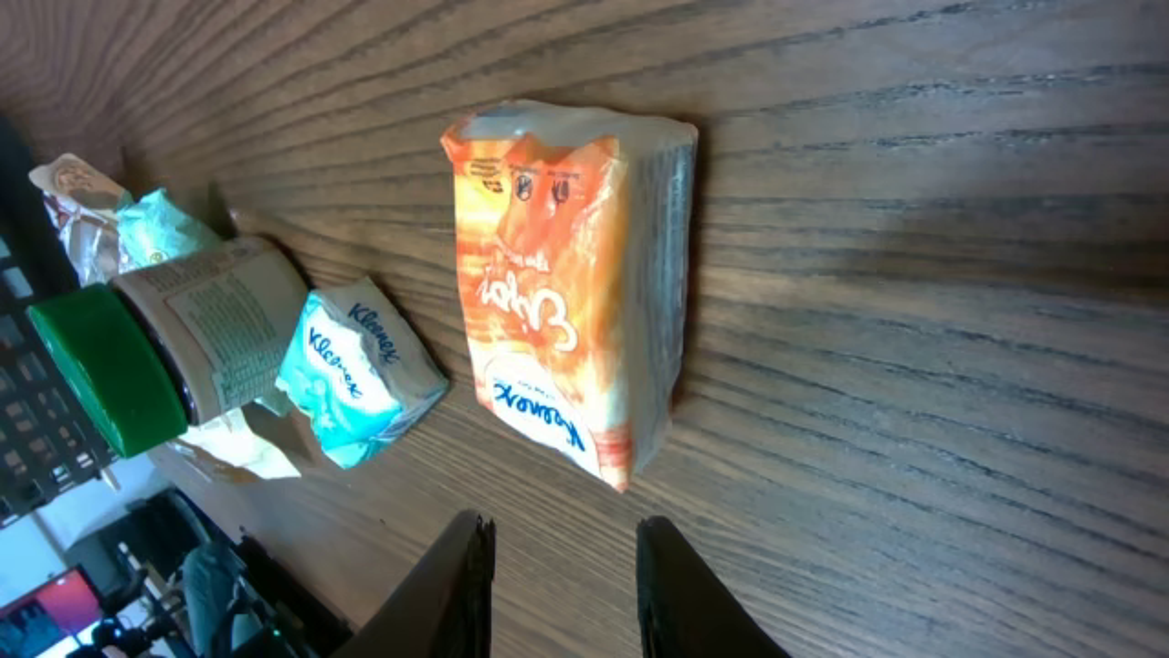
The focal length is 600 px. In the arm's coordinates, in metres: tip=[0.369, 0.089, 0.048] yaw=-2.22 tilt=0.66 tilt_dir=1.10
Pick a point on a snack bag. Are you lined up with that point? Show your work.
Snack bag: pixel (574, 174)
Spot straight below the gripper: (732, 381)
Error right in the picture ≈ -0.024 m
Error up in the picture ≈ 0.048 m
Picture right, in the arm's axes = (cos(yaw), sin(yaw)) = (cos(-2.22), sin(-2.22)) = (-0.605, -0.797)
Picture up, in the arm's axes = (-sin(yaw), cos(yaw)) = (0.797, -0.605)
Move = error right × picture right + error up × picture up = -0.024 × (-0.605, -0.797) + 0.048 × (0.797, -0.605) = (0.053, -0.010) m
New position = tip + move = (0.369, 0.089) + (0.053, -0.010) = (0.422, 0.079) m
Distance to move = √(0.053² + (-0.010)²) = 0.054 m
Lined up (within 0.02 m)? 0.054 ≥ 0.02, so no
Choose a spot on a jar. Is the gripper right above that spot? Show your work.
Jar: pixel (168, 337)
Spot straight below the gripper: (732, 381)
Error right in the picture ≈ -0.190 m
Error up in the picture ≈ -0.034 m (measured in the arm's xy plane; from this camera angle, the point appears above the landing spot)
Picture right, in the arm's axes = (cos(yaw), sin(yaw)) = (cos(-2.22), sin(-2.22)) = (-0.605, -0.797)
Picture up, in the arm's axes = (-sin(yaw), cos(yaw)) = (0.797, -0.605)
Move = error right × picture right + error up × picture up = -0.190 × (-0.605, -0.797) + (-0.034) × (0.797, -0.605) = (0.088, 0.172) m
New position = tip + move = (0.369, 0.089) + (0.088, 0.172) = (0.457, 0.261) m
Distance to move = √(0.088² + 0.172²) = 0.193 m
Lined up (within 0.02 m)? 0.193 ≥ 0.02, so no
